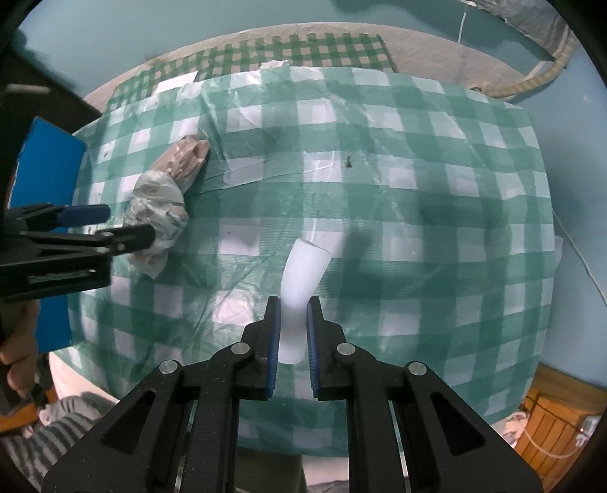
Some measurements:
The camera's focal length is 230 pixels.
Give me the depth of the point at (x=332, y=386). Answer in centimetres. Roughly 6.2 centimetres.
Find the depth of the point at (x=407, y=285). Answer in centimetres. Roughly 16.7 centimetres.
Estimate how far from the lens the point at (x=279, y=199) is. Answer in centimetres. 18.5 centimetres from the camera.
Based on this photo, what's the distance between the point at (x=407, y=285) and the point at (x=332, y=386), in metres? Looks like 0.131 metres.
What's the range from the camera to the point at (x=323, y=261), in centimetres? I'd estimate 11.1 centimetres.
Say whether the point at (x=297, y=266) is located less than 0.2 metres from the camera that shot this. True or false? true
